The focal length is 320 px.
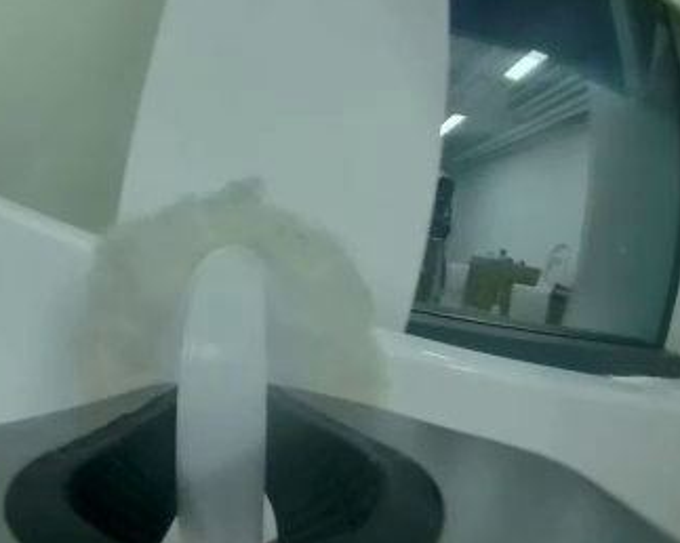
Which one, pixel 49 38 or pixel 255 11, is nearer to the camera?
pixel 255 11

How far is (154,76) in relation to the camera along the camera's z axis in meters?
0.175

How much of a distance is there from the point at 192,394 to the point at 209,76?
20.2 cm

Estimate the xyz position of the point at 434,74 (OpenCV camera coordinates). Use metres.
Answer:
(0.073, -0.132, 0.203)

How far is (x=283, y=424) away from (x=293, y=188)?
146mm

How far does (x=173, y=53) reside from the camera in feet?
0.575

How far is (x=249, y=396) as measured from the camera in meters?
0.099

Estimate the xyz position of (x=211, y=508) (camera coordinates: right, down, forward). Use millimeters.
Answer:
(-37, 82, 90)

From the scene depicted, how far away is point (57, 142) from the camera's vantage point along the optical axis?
0.311 meters

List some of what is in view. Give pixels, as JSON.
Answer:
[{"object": "handle", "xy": [220, 379]}]

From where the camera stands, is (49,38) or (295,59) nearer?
(295,59)

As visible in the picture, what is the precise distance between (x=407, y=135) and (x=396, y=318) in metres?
0.121

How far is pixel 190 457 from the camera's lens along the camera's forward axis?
9.0cm

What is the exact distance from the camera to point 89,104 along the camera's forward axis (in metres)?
0.312

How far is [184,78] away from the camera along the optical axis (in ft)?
0.588

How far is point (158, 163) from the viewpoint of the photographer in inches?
7.30

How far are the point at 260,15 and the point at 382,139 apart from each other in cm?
12.6

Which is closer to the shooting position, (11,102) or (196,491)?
(196,491)
